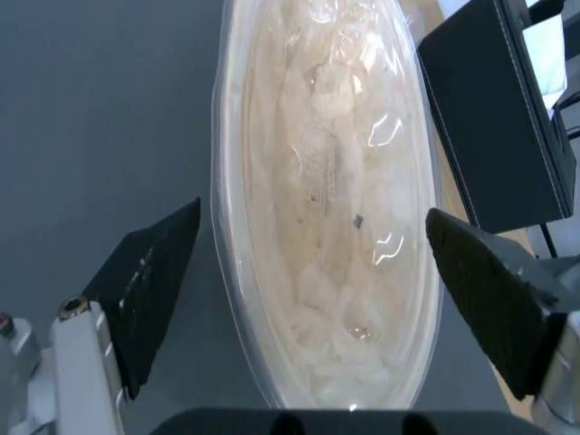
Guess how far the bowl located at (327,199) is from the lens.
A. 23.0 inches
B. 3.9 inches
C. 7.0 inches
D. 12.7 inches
C. 7.0 inches

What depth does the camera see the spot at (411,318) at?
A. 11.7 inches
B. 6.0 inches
B. 6.0 inches

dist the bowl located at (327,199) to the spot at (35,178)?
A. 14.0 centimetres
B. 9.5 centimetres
A. 14.0 centimetres

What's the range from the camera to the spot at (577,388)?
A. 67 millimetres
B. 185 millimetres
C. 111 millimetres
A. 67 millimetres

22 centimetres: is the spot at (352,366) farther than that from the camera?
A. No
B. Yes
A. No

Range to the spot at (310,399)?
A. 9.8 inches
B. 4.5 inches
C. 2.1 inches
B. 4.5 inches

